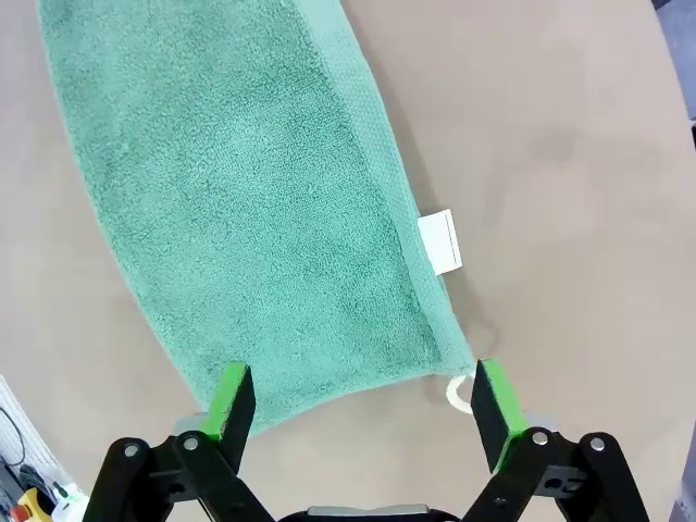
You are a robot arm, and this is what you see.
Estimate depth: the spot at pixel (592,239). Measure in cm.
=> 19.3
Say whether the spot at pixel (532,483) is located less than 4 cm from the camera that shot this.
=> No
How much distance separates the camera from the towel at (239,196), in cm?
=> 20.2
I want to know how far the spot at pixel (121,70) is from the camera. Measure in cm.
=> 18.4
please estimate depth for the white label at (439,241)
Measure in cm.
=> 20.1
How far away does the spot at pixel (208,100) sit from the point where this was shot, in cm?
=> 18.7
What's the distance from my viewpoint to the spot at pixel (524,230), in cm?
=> 19.5
